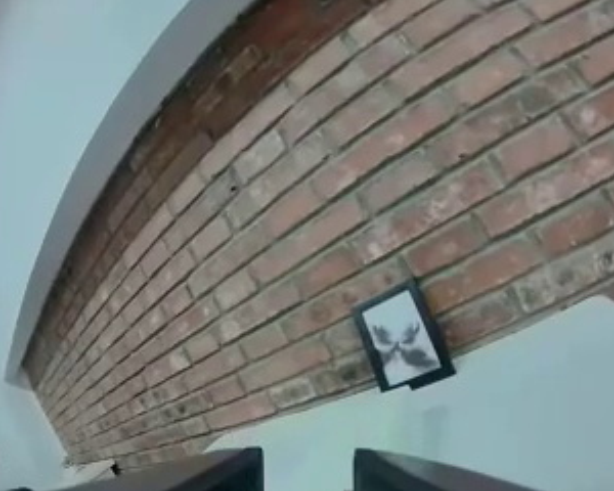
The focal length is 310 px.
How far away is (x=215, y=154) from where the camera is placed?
0.59 meters

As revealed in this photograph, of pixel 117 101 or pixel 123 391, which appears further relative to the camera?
pixel 123 391

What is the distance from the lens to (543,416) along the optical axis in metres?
0.20

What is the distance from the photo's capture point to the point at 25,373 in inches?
55.30

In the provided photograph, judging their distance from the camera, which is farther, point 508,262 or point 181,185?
point 181,185

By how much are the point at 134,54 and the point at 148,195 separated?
12.26 inches

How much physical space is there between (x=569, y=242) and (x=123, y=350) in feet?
3.46

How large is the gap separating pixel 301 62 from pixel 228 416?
0.74 metres

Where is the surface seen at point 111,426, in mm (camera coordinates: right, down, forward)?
(-748, 656, 918)

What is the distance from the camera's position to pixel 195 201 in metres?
0.62

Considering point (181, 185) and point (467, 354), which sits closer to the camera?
point (467, 354)

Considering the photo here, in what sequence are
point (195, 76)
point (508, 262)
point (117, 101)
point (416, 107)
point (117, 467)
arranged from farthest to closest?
point (117, 467)
point (195, 76)
point (117, 101)
point (416, 107)
point (508, 262)

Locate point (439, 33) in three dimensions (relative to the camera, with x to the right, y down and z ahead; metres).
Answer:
(0.191, -0.319, 0.408)

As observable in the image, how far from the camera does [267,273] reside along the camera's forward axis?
55.7cm

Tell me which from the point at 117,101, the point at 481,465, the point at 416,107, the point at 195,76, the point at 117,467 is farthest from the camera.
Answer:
the point at 117,467

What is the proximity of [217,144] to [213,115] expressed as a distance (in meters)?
0.06

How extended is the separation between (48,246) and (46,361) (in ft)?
2.85

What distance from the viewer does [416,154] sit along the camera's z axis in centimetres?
43.6

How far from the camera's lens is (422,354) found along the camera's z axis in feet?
1.30

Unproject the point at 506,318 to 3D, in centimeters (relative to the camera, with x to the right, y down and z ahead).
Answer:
(28.6, 9.5, 38.8)

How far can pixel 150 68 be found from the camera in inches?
19.66

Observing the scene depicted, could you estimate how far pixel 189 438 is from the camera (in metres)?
0.71

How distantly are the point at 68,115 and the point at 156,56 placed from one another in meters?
0.29
